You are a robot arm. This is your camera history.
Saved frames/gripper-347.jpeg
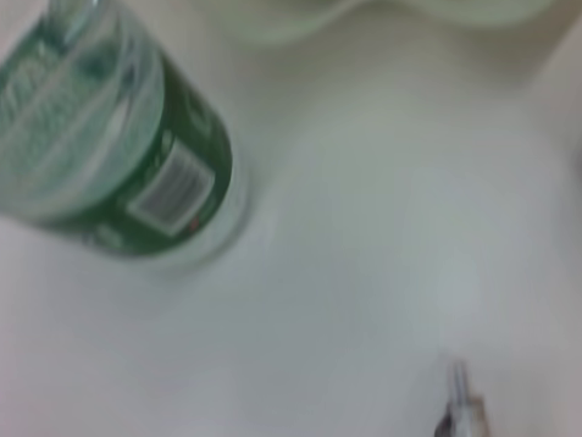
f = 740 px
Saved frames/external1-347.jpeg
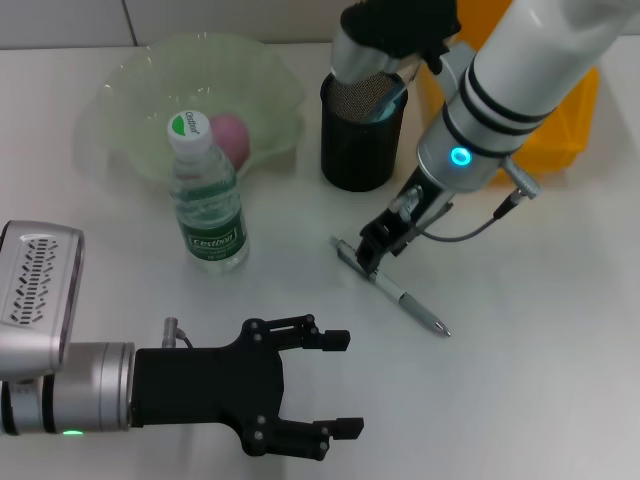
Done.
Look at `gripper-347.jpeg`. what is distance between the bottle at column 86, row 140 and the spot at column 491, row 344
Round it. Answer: About 13 cm apart.
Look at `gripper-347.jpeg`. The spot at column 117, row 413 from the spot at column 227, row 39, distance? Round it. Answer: 13 cm or so.
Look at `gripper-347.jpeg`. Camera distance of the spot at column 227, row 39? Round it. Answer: 27 cm.
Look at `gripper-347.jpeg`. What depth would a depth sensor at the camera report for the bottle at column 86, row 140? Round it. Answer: Approximately 16 cm.
